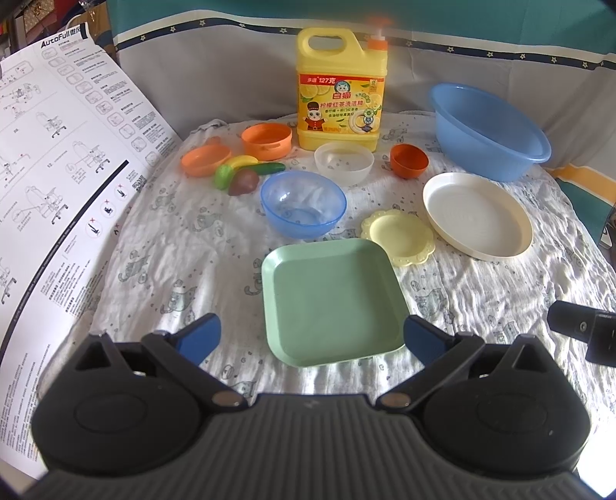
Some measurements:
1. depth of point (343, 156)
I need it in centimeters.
Close to 46.5 cm.
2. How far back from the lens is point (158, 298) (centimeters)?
30.0 cm or so.
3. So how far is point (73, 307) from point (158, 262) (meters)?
Best guess: 0.161 m.
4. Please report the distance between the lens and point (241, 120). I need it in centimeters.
Roughly 61.8 cm from the viewpoint.
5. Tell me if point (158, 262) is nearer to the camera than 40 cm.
yes
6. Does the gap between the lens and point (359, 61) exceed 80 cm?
no
